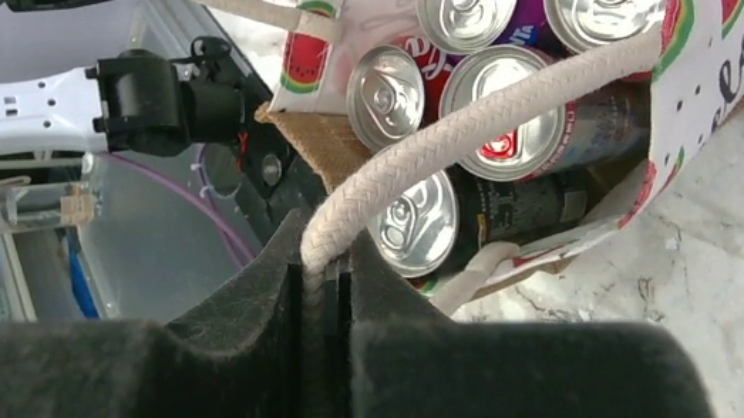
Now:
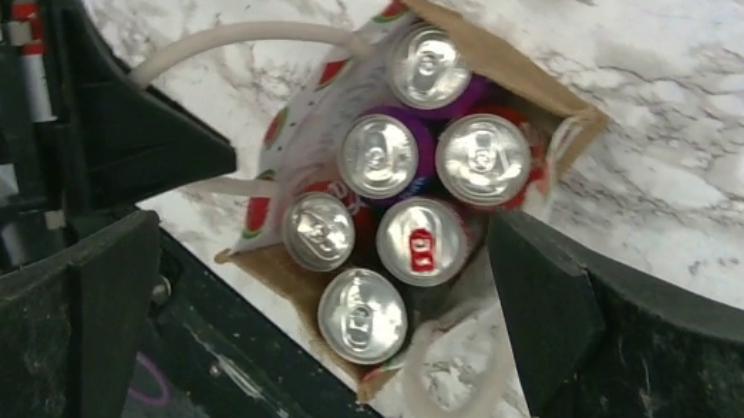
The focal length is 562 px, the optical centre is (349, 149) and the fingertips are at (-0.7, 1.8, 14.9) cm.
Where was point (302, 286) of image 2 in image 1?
[352, 165]
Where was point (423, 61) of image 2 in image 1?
out of view
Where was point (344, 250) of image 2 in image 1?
[412, 127]
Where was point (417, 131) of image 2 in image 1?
out of view
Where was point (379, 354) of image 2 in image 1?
[416, 267]
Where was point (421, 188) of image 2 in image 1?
[527, 41]
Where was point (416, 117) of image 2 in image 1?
out of view
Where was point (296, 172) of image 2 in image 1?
[376, 21]
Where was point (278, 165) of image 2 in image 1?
[338, 0]
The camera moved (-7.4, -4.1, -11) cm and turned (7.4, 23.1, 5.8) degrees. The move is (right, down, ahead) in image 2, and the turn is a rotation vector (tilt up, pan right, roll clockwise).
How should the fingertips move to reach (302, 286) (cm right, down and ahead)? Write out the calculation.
Match in image 1: (352, 165)
Lens distortion: small
Without the rotation = (352, 165) rotated by (-7.4, -23.1, -5.8) degrees = (117, 256)
Disparity in x = 117 - 302 = -185 px
Pixels from centre = 117 - 349 = -232 px
Depth = (focal length * move right - pixels from centre * move ahead) / disparity = (562 * (-7.4) - (-232) * (-11)) / (-185) = (-4158.8 - 2552) / (-185) = -6710.8 / (-185) = 36.3 cm
Right of the camera = (x - centre x) * depth / focal length = (302 - 349) * 36.3 / 562 = -3.0 cm
Down from the camera = (y - centre y) * depth / focal length = (286 - 149) * 36.3 / 562 = 8.8 cm
Offset = (right, down, depth) - fingertips = (-3.0, 8.8, 36.3) - (-0.7, 1.8, 14.9) = (-2.3, 7.0, 21.4) cm
Between the fingers? no
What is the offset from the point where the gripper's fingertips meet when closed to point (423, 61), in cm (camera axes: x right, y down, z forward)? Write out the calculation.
Match in image 1: out of view, so can't triangulate
Estimated depth ≈ 34.6 cm
Right of the camera = (x - centre x) * depth / focal length = (423 - 349) * 34.6 / 562 = 4.6 cm
Down from the camera = (y - centre y) * depth / focal length = (61 - 149) * 34.6 / 562 = -5.4 cm
Offset = (right, down, depth) - fingertips = (4.6, -5.4, 34.6) - (-0.7, 1.8, 14.9) = (5.3, -7.2, 19.7) cm
Between the fingers? no
